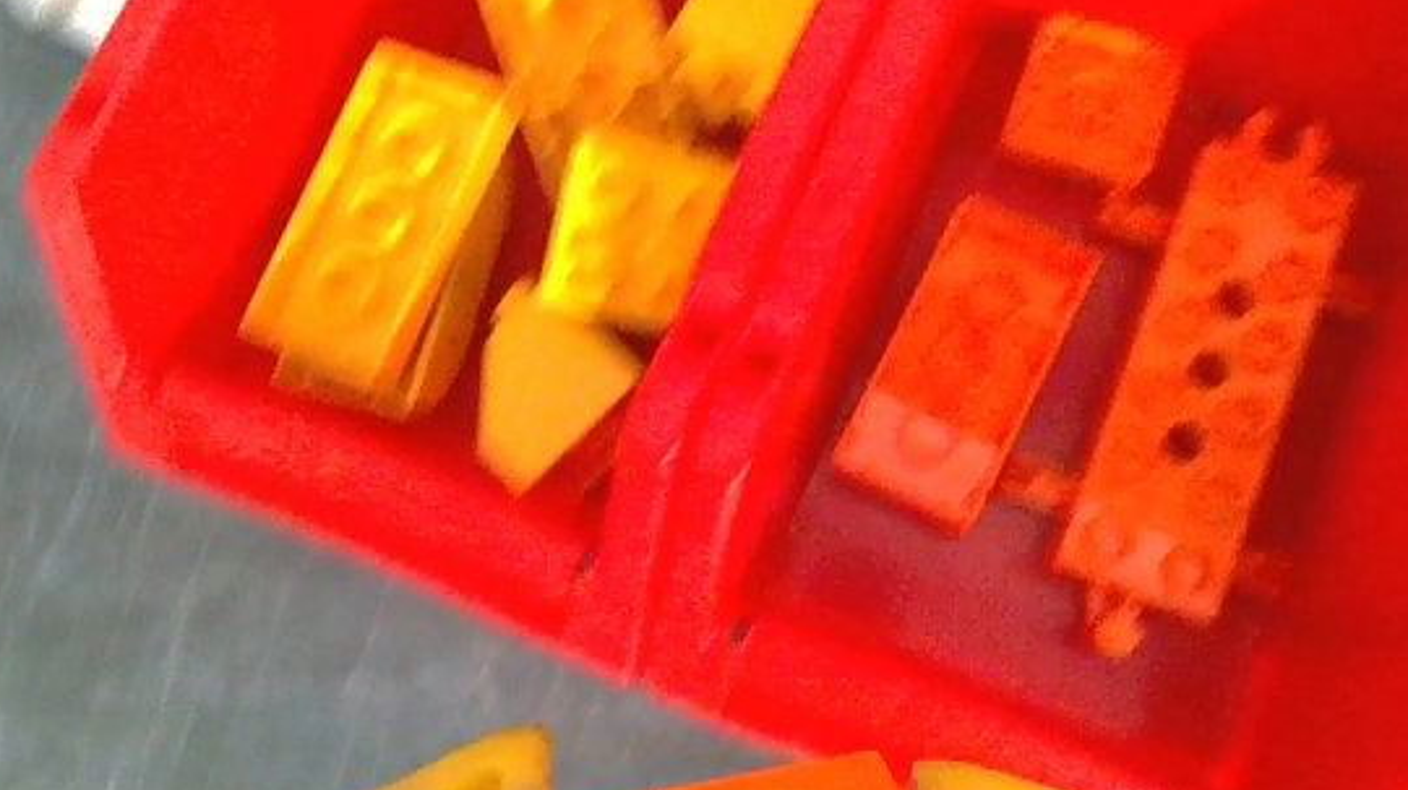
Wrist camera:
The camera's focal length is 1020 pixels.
Operator: What would you say the width of the small orange lego block at (939, 415) is?
Robot: About 3 centimetres across.
Operator: What depth does the camera see the small orange lego block at (939, 415) at?
Robot: It's roughly 21 centimetres from the lens.
Operator: What is the maximum extent of the small orange lego block at (939, 415)?
Robot: Around 7 centimetres long.
